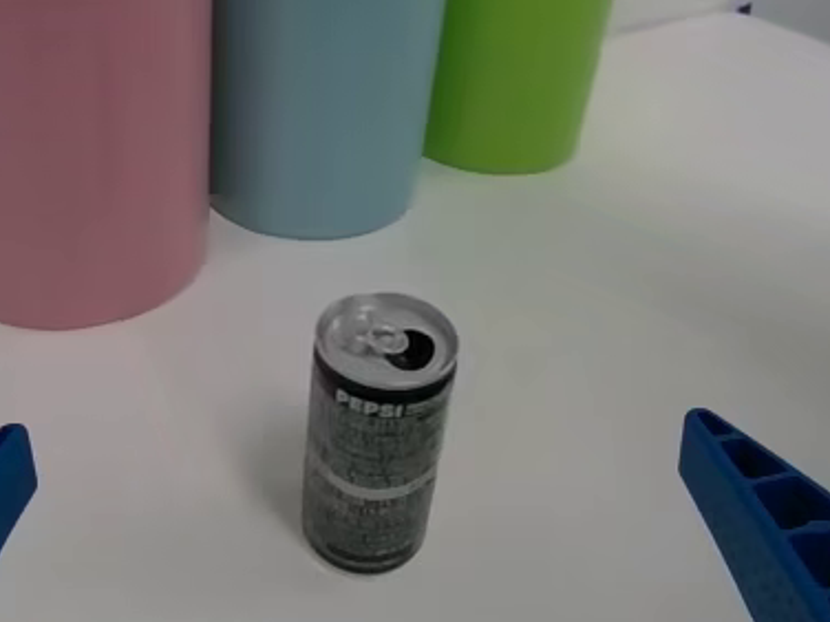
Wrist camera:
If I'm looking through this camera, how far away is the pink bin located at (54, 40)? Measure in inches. ~14.8 inches
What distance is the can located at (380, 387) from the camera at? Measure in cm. ~29.5 centimetres
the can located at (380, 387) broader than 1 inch yes
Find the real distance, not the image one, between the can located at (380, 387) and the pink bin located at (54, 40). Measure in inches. ~8.2 inches
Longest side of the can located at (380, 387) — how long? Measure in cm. ~11.1 centimetres
